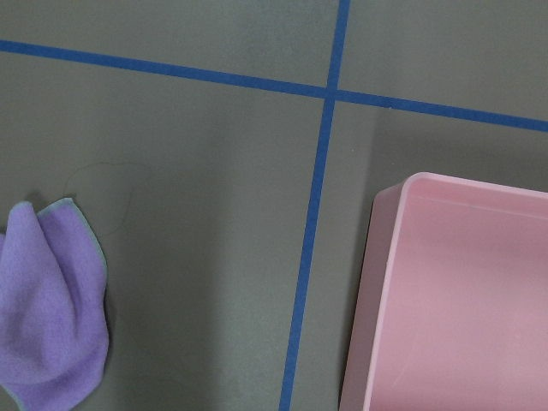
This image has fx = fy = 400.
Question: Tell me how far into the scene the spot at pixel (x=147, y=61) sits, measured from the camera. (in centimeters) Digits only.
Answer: 36.3

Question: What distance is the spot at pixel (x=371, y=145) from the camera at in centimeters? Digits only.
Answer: 36.7

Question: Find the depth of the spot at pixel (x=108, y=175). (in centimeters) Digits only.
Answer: 36.5

